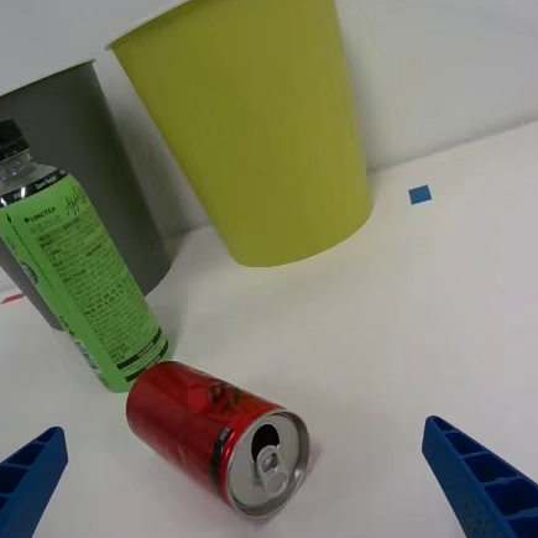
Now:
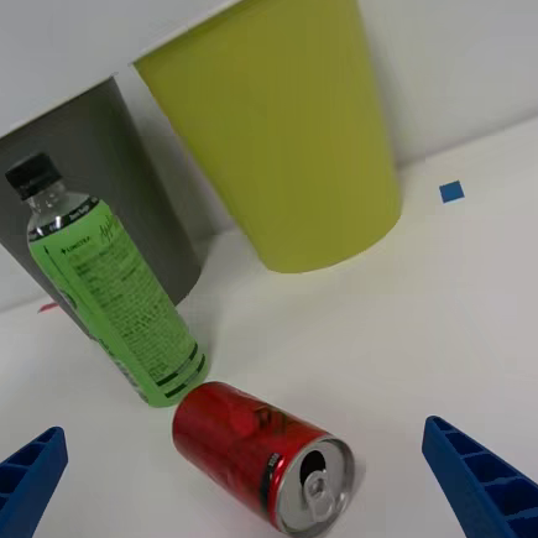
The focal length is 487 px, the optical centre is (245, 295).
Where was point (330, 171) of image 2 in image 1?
[302, 164]
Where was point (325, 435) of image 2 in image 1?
[279, 409]
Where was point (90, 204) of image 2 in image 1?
[58, 176]
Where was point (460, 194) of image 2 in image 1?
[428, 197]
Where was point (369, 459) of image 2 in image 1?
[326, 438]
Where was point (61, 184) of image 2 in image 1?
[28, 154]
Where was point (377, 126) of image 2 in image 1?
[350, 125]
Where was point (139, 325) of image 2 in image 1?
[101, 304]
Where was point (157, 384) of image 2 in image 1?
[118, 366]
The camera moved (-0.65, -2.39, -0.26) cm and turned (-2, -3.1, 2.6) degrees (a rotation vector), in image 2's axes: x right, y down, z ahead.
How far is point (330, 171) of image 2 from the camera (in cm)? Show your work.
In image 1: (302, 164)
Lens distortion: small
Corrected for the turn = (302, 164) rotated by (2, 3.1, -2.6) degrees = (323, 141)
Disparity in y = 141 − 171 = -30 px
Pixels from centre = 141 − 295 = -154 px
Depth = (focal length × move down − pixels from centre × move ahead) / disparity = (487 × (-2.39) − (-154) × (-0.26)) / (-30) = (-1163.93 − 40.04) / (-30) = -1203.97 / (-30) = 40.1 cm
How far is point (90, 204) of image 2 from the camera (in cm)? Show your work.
In image 1: (58, 176)
Lens distortion: small
Corrected for the turn = (58, 176) rotated by (2, 3.1, -2.6) degrees = (81, 168)
Disparity in y = 168 − 204 = -36 px
Pixels from centre = 168 − 295 = -127 px
Depth = (focal length × move down − pixels from centre × move ahead) / disparity = (487 × (-2.39) − (-127) × (-0.26)) / (-36) = (-1163.93 − 33.02) / (-36) = -1196.95 / (-36) = 33.2 cm
